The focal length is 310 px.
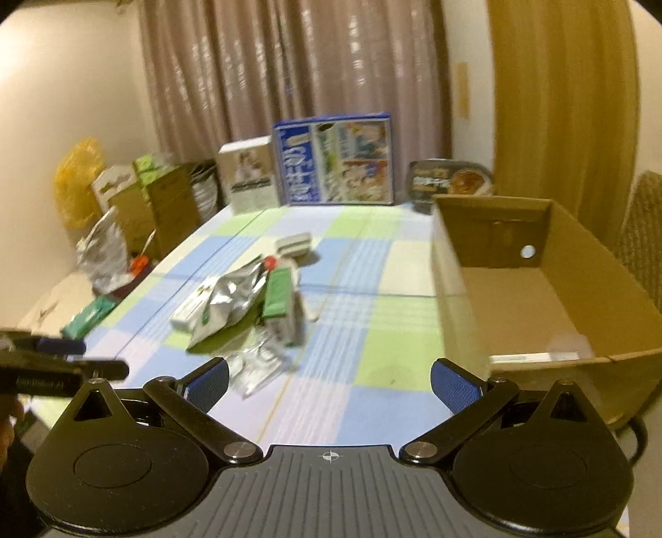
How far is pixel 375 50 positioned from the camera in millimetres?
1208

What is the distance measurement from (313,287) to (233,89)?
153.6 centimetres

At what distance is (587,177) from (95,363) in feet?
3.53

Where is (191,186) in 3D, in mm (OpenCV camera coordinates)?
(-736, -529, 1465)

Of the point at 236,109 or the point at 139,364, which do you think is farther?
the point at 236,109

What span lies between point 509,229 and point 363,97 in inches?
50.84

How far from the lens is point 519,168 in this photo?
2.228 ft

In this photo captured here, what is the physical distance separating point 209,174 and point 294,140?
1120 mm

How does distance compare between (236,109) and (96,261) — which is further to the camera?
(236,109)

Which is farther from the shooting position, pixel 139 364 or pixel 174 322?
pixel 174 322

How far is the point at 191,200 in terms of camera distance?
1.48 metres

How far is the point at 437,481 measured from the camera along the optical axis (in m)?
0.05

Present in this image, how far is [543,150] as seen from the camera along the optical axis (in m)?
0.63

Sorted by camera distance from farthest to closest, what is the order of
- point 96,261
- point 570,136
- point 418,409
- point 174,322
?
point 96,261 > point 570,136 > point 174,322 > point 418,409

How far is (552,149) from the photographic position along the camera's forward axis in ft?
2.02

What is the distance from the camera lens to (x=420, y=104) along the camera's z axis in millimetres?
1294

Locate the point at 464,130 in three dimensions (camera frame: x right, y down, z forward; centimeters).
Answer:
(52.7, -61.2, 102.5)

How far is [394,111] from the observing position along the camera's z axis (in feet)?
4.51

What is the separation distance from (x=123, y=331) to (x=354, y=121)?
0.64 meters

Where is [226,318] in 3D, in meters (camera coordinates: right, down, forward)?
(-0.138, 0.043, 0.396)

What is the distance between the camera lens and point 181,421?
0.06 m

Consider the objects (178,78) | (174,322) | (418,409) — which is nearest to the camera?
(418,409)

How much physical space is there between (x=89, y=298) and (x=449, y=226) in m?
1.40
